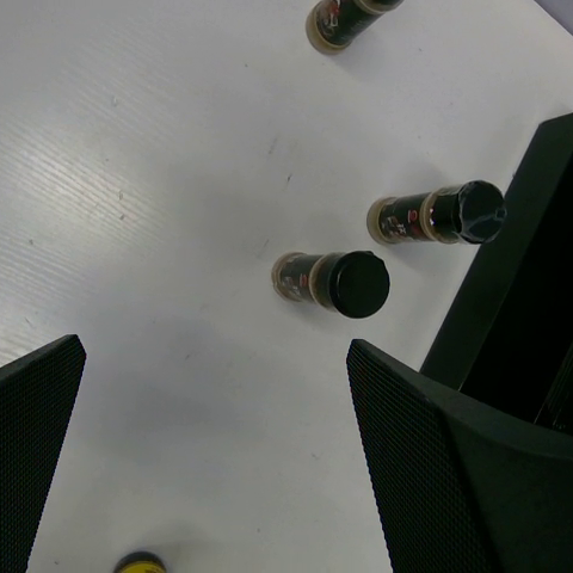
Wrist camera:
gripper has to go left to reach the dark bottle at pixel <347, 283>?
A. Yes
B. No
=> B. No
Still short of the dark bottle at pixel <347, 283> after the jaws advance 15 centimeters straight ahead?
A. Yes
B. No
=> B. No
